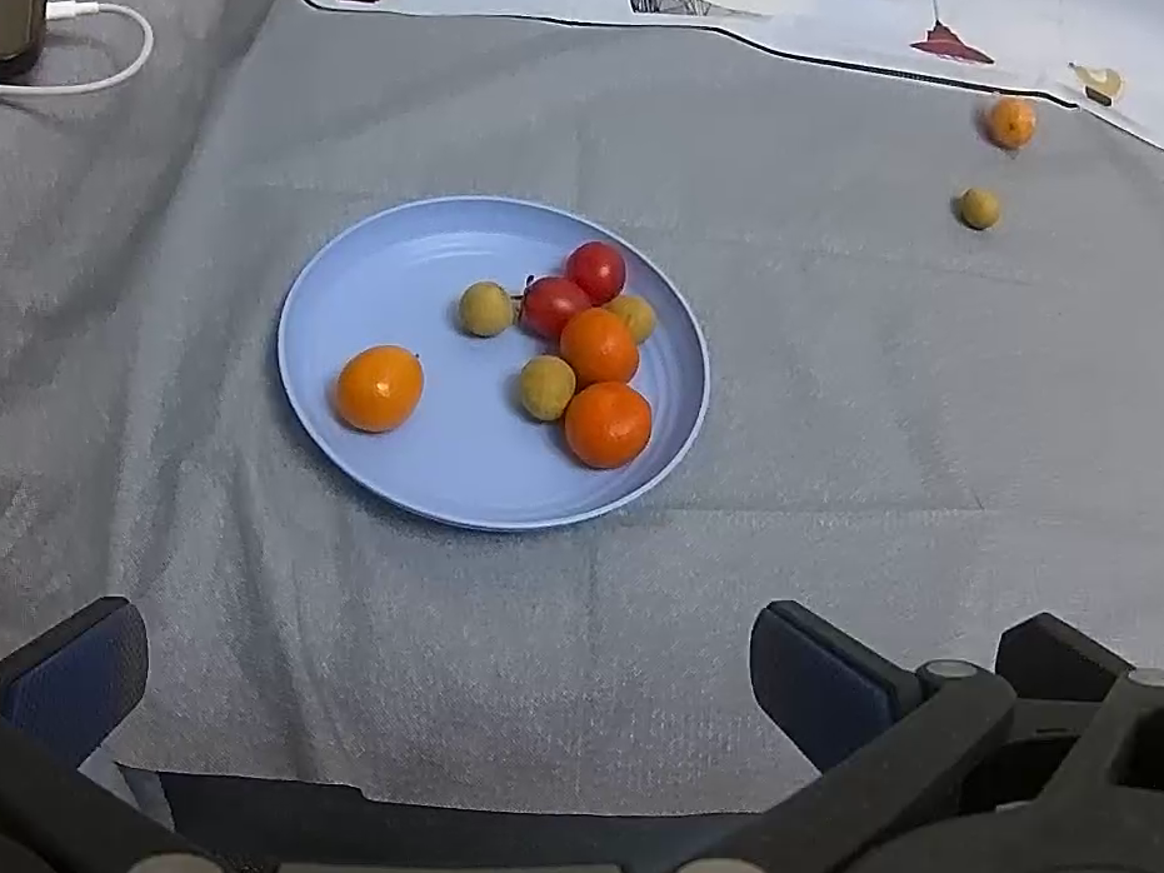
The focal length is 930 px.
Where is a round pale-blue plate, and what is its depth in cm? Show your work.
Location: (358, 249)
Edges: (289, 290), (696, 440)
Span in the image = √((696 − 289)² + (440 − 290)²) = 434 px
True span ≈ 19.2 cm
Distance = focal length × true span / span in the image = 930 × 19.2 / 434 = 41.1 cm
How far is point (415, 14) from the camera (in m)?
0.626
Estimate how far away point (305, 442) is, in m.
0.385
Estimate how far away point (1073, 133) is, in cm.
58.7
